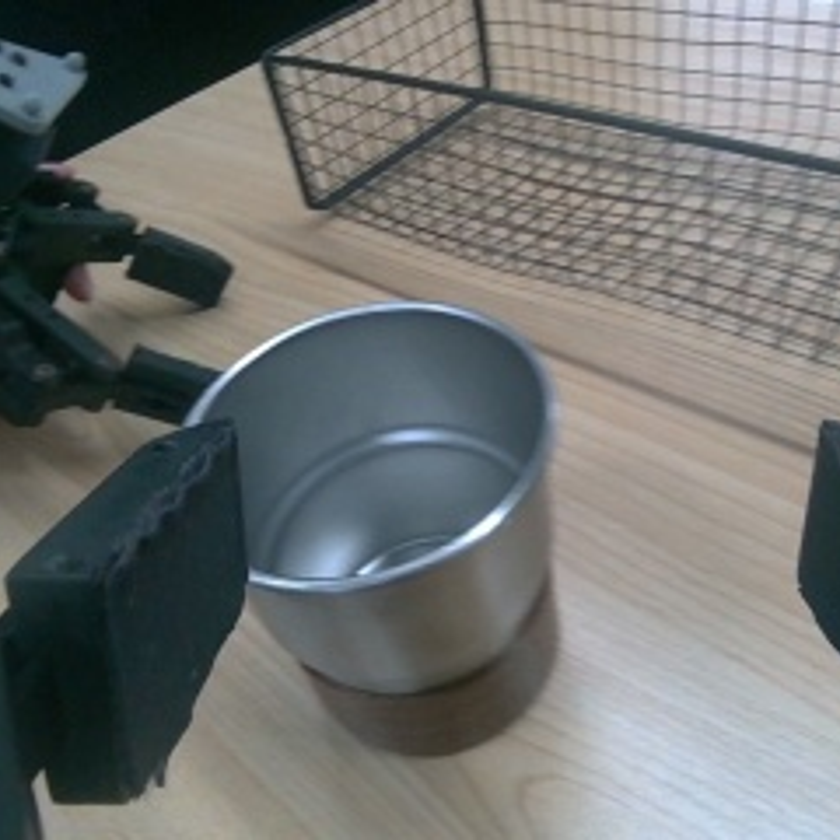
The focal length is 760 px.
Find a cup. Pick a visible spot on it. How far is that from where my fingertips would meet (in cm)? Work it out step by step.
Where the fingertips would meet: pixel (517, 463), depth ≈ 11.2 cm
Cup: pixel (393, 509), depth ≈ 21.1 cm
Ahead = object depth - fingertip depth = 21.1 - 11.2 = 9.9 cm
Right of the fingertips ≈ -2.6 cm
Down from the fingertips ≈ 1.8 cm
Distance = sqrt(ahead^2 + right^2 + down^2) = sqrt(9.9^2 + (-2.6)^2 + 1.8^2) = 10.4 cm
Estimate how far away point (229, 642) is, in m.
0.22
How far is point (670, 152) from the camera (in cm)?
37.3
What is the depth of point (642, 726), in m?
0.18
